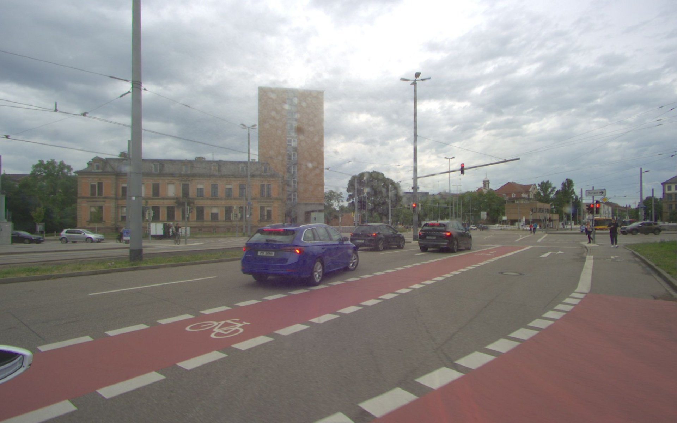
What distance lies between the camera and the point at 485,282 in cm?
893

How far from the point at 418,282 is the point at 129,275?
311 inches

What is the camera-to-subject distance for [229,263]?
12.7m

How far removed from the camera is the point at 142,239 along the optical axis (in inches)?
482

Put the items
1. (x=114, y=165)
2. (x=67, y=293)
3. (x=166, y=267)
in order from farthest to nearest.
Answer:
(x=114, y=165) → (x=166, y=267) → (x=67, y=293)

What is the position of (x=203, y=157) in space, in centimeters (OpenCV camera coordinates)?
(-2801, -1215, 7165)

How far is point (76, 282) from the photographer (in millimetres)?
8349

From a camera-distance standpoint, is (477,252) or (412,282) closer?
(412,282)

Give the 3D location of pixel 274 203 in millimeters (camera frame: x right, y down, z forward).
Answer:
(-12437, -2704, 67228)

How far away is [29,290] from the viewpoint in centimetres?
737

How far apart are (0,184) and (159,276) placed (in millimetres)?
69929

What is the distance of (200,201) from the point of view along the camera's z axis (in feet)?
216

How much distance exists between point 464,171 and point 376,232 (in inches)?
521

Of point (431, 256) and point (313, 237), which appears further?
point (431, 256)

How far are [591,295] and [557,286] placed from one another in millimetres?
1183

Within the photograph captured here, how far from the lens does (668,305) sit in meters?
6.50

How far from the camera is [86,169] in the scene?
62.1 m

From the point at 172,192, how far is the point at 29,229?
2547 cm

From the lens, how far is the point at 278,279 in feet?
29.9

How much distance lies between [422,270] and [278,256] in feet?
17.8

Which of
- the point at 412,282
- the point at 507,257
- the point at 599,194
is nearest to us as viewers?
the point at 412,282

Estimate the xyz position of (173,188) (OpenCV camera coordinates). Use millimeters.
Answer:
(-31212, -5273, 65169)
